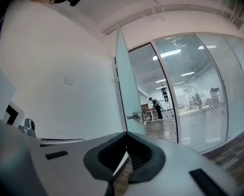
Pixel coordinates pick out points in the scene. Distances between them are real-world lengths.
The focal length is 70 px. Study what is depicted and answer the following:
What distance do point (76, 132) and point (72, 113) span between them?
19.4 cm

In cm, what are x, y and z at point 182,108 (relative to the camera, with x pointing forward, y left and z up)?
(77.5, -90.0, -16.2)

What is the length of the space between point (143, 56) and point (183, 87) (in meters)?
0.98

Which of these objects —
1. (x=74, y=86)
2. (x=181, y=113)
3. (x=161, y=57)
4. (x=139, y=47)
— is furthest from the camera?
(x=139, y=47)

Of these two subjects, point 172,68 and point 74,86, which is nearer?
point 74,86

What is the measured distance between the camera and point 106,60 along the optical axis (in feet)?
4.03

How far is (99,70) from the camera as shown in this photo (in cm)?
101.6

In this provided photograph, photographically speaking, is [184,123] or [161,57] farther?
[161,57]

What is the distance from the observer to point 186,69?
2.477 feet

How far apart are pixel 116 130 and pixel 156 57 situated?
1.50m

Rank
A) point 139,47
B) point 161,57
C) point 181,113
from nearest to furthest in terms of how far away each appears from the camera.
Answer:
1. point 181,113
2. point 161,57
3. point 139,47

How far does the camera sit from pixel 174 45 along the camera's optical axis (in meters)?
0.84

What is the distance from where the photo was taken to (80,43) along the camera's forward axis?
72.5 cm

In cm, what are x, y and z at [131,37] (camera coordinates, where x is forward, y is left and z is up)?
(125.4, -19.5, 143.0)

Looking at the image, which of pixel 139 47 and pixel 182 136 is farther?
pixel 139 47

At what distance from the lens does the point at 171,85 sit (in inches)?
34.34

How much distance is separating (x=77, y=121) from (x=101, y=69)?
88.3cm

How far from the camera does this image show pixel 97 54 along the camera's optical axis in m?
1.04

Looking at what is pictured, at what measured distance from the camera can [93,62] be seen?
0.92 meters

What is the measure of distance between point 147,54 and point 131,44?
1.475ft

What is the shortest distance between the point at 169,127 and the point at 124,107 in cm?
94.4

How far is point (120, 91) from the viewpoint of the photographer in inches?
53.33

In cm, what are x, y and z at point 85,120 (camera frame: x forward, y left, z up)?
(66.0, 39.4, -24.2)
